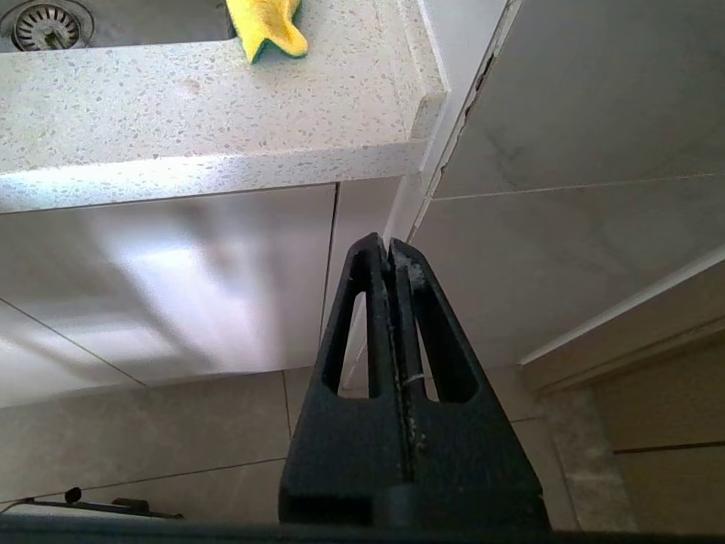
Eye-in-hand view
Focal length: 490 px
whats closer to the camera pixel (616, 334) or pixel (496, 361)
A: pixel (616, 334)
B: pixel (496, 361)
A
whats closer to the camera pixel (290, 366) or pixel (710, 334)
A: pixel (290, 366)
B: pixel (710, 334)
B
whats closer to the camera pixel (289, 132) or pixel (559, 303)
A: pixel (559, 303)
B: pixel (289, 132)
B
Between pixel (559, 303) and pixel (289, 132), what's the distance?
A: 174mm
B: 325mm
C: 1128mm
D: 605mm
D
Let me know the depth of pixel (140, 341).
A: 765mm
B: 102mm
C: 199mm
D: 391mm
A
Length of the straight line joining pixel (140, 341) and pixel (496, 361)?
A: 1533mm
B: 249mm
C: 457mm
D: 837mm
D
What's the length of the vector from pixel (710, 334) to pixel (616, 334)?
A: 142mm
B: 199mm
C: 101mm
D: 72mm
B
